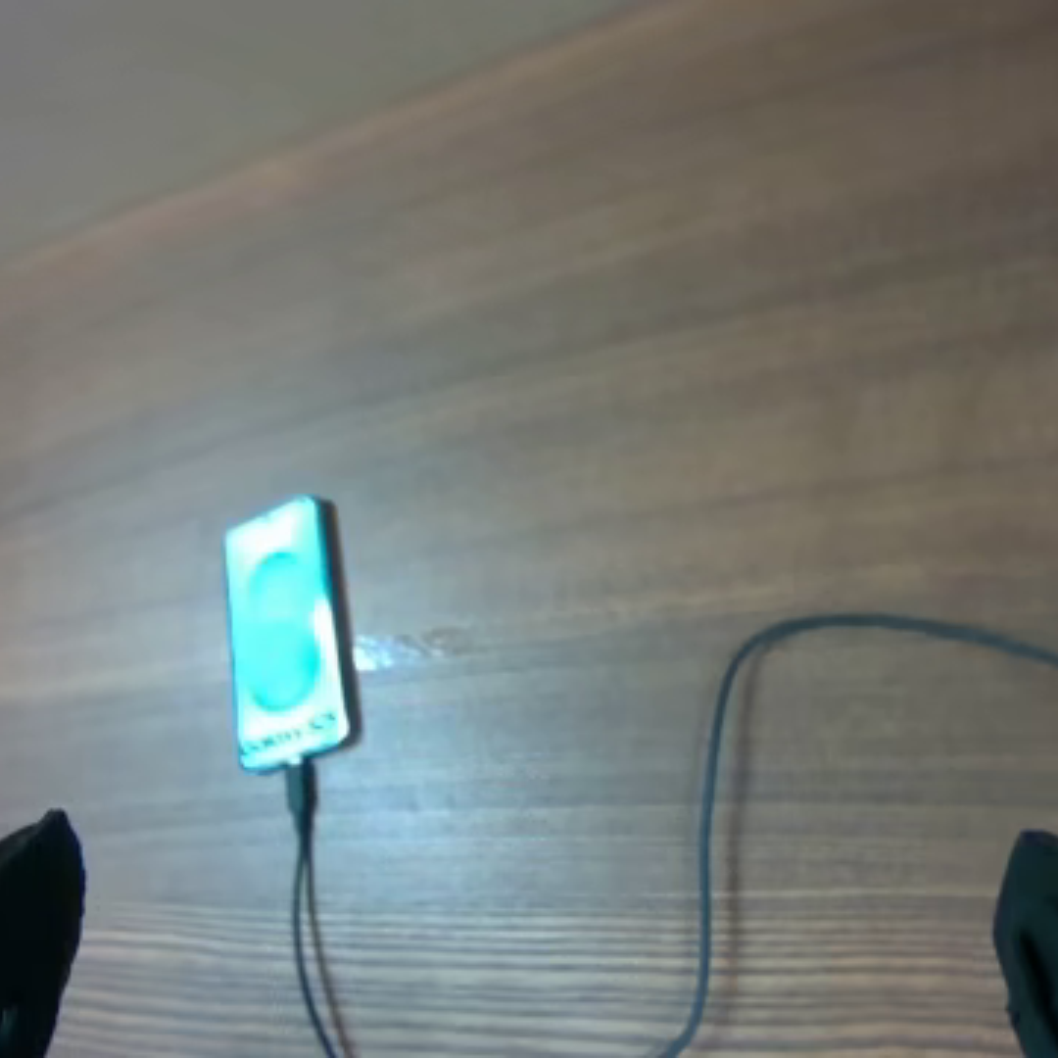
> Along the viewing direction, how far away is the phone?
0.522 metres.
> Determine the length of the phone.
0.147 metres.
